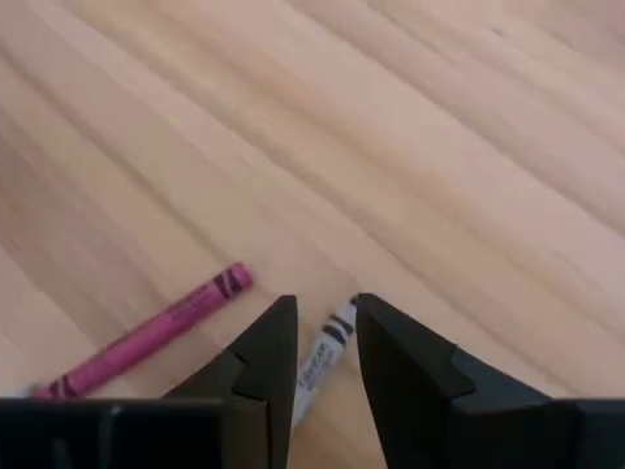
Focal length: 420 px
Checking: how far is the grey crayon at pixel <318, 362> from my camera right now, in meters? ~0.131 m
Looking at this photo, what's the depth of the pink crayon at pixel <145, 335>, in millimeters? ~132 mm
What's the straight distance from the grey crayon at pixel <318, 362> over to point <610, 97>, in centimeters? ~14.4 cm
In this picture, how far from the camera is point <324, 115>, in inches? ~6.3 in
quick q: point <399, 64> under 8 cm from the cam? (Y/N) N
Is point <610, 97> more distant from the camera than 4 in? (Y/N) Y
